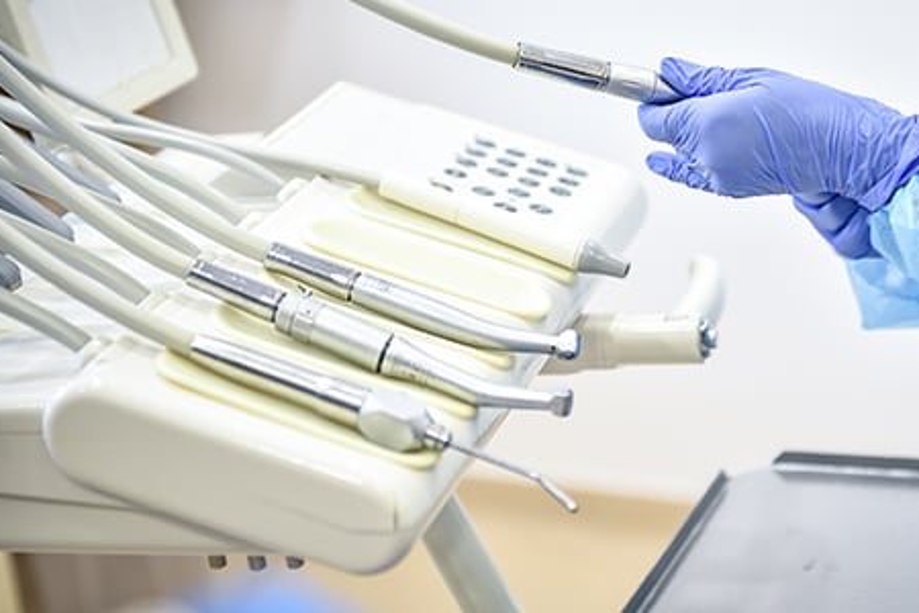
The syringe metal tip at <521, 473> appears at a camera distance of 95 centimetres.
